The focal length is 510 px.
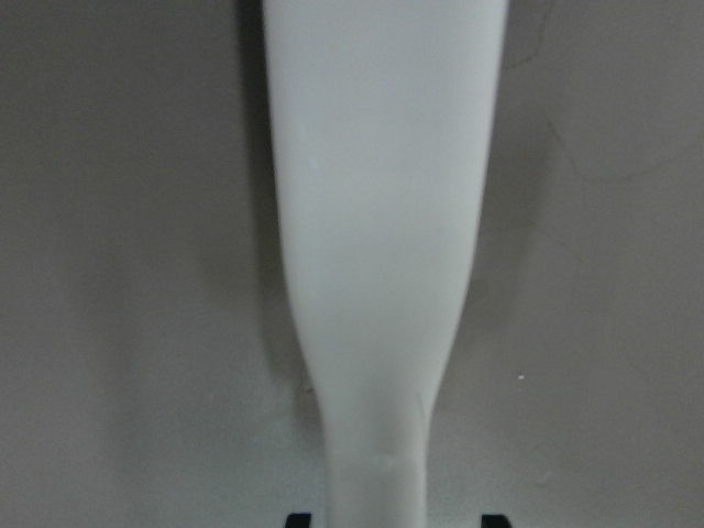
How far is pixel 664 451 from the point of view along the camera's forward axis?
0.689 feet

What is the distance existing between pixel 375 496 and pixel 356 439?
0.021 m

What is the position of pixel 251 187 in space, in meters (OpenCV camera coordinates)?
(-0.029, -0.021, 0.144)

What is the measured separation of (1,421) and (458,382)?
0.509 feet

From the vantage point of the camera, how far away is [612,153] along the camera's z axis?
0.496 ft

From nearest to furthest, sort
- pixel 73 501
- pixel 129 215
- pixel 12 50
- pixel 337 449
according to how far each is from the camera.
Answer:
pixel 12 50
pixel 129 215
pixel 337 449
pixel 73 501

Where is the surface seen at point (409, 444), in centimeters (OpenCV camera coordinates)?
(1.8, 5.9, 16.5)

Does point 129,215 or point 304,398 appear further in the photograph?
point 304,398

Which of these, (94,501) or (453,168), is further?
(94,501)

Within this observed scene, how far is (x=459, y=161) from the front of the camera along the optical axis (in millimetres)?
137

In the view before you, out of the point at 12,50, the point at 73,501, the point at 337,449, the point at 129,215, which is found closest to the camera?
the point at 12,50

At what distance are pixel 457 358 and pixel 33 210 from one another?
0.453 ft

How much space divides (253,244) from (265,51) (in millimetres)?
54

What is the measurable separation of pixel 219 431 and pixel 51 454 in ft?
0.191

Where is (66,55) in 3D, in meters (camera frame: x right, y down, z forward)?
(-0.071, -0.051, 0.125)

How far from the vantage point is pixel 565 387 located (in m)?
0.189

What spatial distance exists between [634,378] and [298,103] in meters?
0.159

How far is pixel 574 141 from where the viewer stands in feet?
0.487

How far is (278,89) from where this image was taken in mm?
129

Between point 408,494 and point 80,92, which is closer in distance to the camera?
point 80,92

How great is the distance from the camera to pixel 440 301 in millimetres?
152

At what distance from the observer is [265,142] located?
0.139 meters

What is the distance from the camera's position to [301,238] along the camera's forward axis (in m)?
0.142
